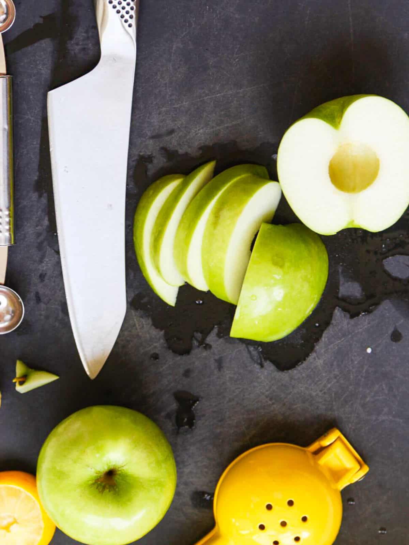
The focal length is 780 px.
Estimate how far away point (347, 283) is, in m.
0.46
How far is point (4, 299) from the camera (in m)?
0.46
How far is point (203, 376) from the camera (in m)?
0.46
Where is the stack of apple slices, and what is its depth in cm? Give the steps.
Location: (222, 245)
Edges: (144, 194), (317, 302)
Size in the image = √((317 - 144)² + (302 - 194)²) = 204 px
Actual size ≈ 11.1 cm
Distance = focal length · actual size / size in the image = 780 · 11.1 / 204 = 42.4 cm
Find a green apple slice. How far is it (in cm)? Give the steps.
Location: (146, 233)
Edges: (154, 182), (156, 294)
Size in the image = √((156 - 154)² + (294 - 182)²) = 112 px
Actual size ≈ 6.5 cm
Distance = focal length · actual size / size in the image = 780 · 6.5 / 112 = 45.3 cm
